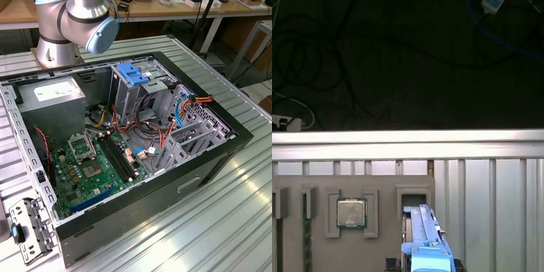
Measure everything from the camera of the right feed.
Check whether the width of the processor chip near column 350, row 214 is under 2 in. Yes or no?
=> yes
Which one's nearer, the disk near column 420, row 232 or the processor chip near column 350, row 214?
=> the disk
Need depth of the grey fixture plate near column 364, row 258 from the camera. A rough figure will do.
=> 14 in
